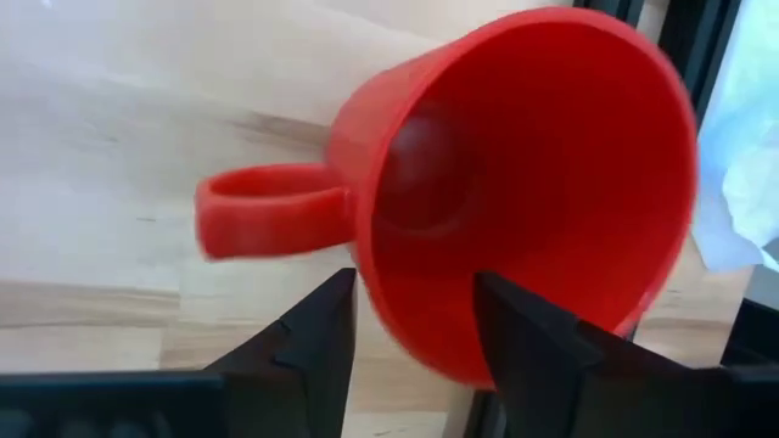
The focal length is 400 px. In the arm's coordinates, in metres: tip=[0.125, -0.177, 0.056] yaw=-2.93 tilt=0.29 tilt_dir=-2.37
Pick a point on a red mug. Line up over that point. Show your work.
Red mug: at (511, 183)
Where the gripper would land: (383, 239)
Offset right in the picture ~ 0.050 m
Offset up in the picture ~ 0.023 m
Picture right, in the arm's axes = (cos(yaw), sin(yaw)) = (cos(-2.93), sin(-2.93)) = (-0.978, -0.210)
Picture up, in the arm's axes = (-sin(yaw), cos(yaw)) = (0.210, -0.978)
Move = offset right * picture right + offset up * picture up = 0.050 * (-0.978, -0.210) + 0.023 * (0.210, -0.978) = (-0.044, -0.033) m
New position = tip + move = (0.125, -0.177) + (-0.044, -0.033) = (0.081, -0.210) m
Distance to move = sqrt((-0.044)**2 + (-0.033)**2) = 0.055 m
Already lined up (within 0.02 m)? 0.055 >= 0.02, so no
